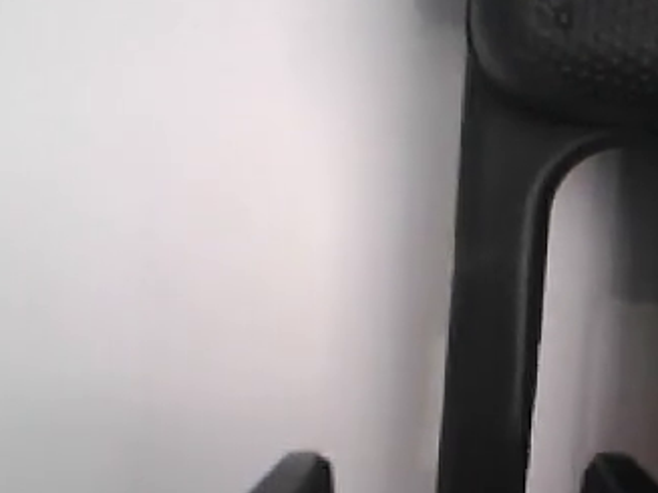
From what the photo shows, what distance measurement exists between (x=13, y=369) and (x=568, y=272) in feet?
0.360

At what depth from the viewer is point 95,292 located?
19.9cm

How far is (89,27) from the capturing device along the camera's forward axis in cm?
19.9

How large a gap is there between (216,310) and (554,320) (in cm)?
6.5

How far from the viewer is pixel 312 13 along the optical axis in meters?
0.190

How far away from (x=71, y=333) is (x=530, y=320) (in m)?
0.106

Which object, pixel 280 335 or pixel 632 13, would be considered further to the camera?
pixel 280 335

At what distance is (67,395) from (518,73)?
119 millimetres

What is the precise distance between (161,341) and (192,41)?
58 millimetres

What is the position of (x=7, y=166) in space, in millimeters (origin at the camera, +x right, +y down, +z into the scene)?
(-62, -15, 202)

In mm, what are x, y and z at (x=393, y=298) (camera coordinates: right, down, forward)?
(12, 10, 188)

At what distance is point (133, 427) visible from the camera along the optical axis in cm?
19.8

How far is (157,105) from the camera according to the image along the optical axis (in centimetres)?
19.6

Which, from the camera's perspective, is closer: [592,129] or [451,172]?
[592,129]

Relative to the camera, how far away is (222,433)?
7.68 inches

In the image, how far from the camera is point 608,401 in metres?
0.180

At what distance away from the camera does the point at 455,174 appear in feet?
0.610

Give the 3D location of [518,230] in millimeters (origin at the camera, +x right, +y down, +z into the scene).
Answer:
(24, -2, 127)

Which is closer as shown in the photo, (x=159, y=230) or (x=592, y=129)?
(x=592, y=129)

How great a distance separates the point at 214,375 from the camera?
0.640 feet

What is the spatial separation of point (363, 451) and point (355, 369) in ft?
0.053
